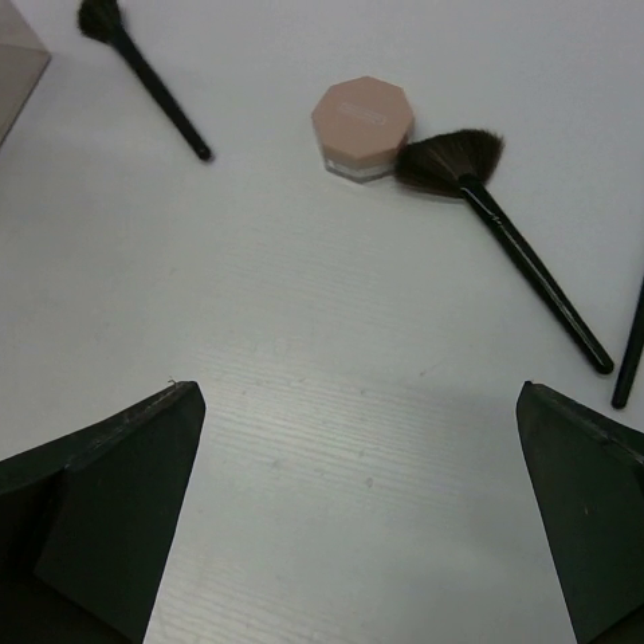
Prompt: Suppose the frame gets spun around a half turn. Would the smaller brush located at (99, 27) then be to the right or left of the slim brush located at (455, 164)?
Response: Right

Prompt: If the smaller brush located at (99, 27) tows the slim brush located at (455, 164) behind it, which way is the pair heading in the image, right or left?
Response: Left

